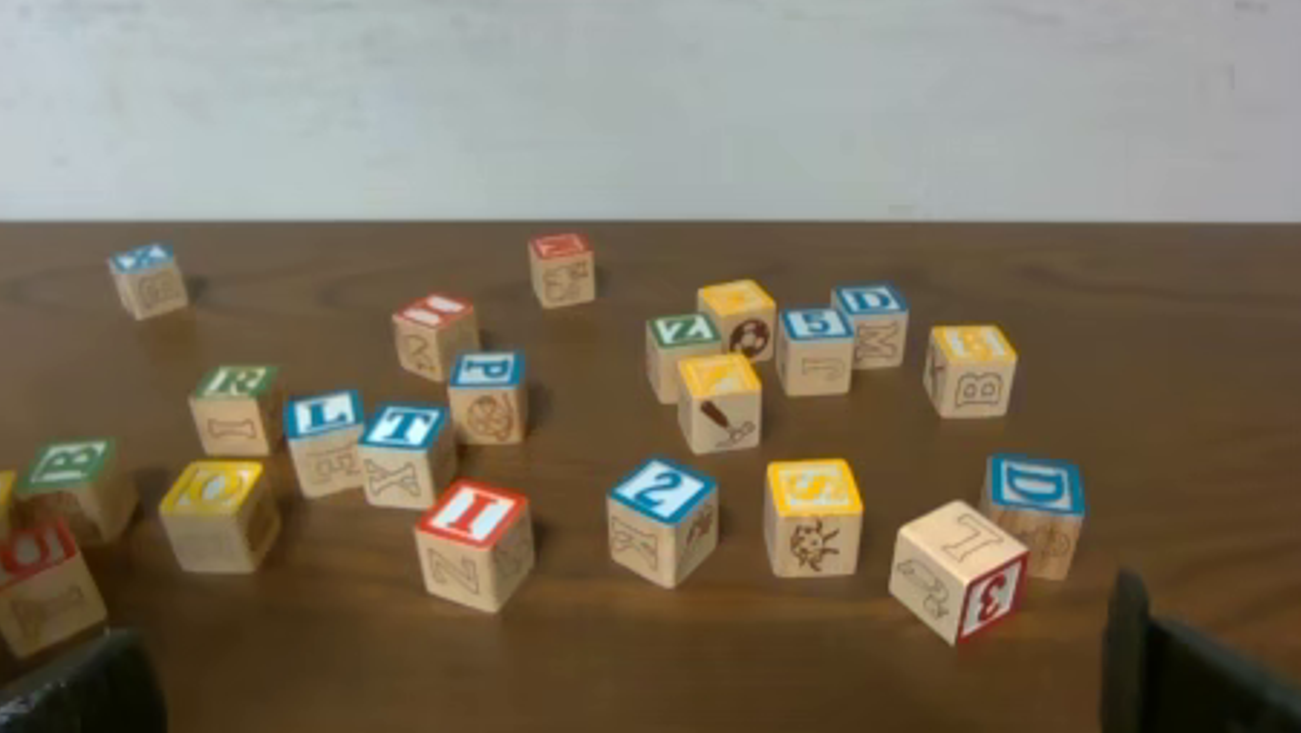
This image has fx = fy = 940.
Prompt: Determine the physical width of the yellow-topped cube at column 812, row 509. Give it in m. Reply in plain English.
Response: It measures about 0.032 m.

